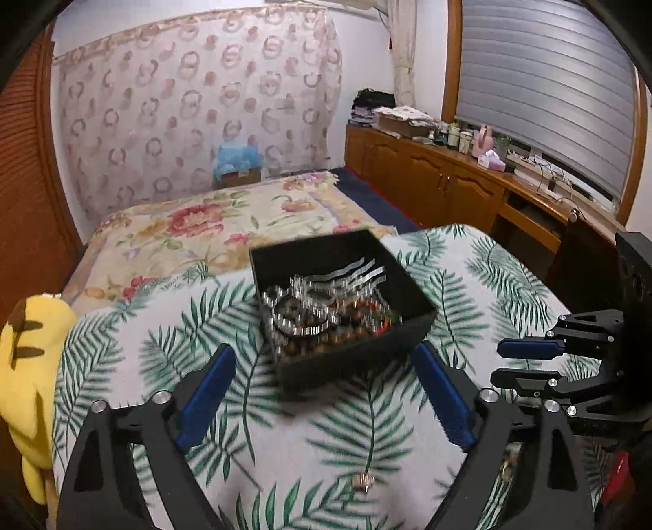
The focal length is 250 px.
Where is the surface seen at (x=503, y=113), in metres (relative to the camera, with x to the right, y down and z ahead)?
(1.205, -1.103, 1.091)

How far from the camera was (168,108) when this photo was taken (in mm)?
1225

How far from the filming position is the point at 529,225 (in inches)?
35.15

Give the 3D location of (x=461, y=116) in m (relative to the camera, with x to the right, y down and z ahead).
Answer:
(1.031, -1.222, 1.406)

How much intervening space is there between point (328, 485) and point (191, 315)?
20.5 centimetres

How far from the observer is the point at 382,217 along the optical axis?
1021mm

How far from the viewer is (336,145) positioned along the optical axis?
6.721 ft

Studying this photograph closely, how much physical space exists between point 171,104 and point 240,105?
0.54 m

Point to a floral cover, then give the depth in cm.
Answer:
[212,228], 91.3 cm

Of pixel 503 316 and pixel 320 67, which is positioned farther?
pixel 320 67

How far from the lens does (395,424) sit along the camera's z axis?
0.544 feet

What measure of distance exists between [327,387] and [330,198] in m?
1.07

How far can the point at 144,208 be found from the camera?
1.01 m

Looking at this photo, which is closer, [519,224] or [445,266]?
[445,266]

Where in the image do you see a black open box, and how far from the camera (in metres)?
(355, 355), 0.170 metres

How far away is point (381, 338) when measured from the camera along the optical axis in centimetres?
16.7

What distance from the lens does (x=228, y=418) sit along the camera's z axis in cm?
16.3

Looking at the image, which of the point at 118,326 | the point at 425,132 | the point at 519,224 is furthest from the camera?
the point at 425,132

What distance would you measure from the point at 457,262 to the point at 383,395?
9.13 inches

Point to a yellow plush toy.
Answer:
(29,367)
